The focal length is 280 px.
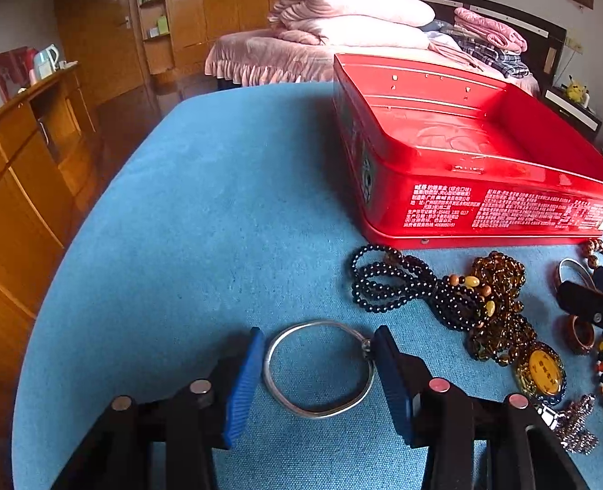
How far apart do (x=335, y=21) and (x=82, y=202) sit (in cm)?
139.2

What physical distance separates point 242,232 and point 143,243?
0.07m

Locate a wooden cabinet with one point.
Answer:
(2, 188)

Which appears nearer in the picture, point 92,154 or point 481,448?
point 481,448

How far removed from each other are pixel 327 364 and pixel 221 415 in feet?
0.20

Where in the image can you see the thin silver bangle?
(319, 413)

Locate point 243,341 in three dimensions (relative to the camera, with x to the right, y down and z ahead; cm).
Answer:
(-2.8, 4.5, 12.4)

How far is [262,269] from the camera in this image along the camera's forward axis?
151 mm

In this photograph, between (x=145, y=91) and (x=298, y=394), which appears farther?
(x=145, y=91)

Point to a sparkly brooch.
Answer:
(578,419)

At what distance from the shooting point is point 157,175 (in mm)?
225

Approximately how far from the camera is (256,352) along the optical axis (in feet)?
0.34

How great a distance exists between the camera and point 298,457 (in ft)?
0.29

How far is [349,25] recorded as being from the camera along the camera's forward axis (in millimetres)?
827

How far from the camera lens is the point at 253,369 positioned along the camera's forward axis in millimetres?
97

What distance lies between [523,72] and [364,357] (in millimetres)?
2005

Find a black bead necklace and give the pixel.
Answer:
(392, 279)

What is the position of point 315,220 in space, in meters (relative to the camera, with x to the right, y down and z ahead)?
(0.009, -0.015, 0.174)

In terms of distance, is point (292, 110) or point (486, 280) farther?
point (292, 110)

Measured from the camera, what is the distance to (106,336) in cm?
12.5

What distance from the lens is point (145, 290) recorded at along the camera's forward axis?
0.14 metres

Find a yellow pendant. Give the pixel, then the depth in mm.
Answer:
(539,367), 93 mm
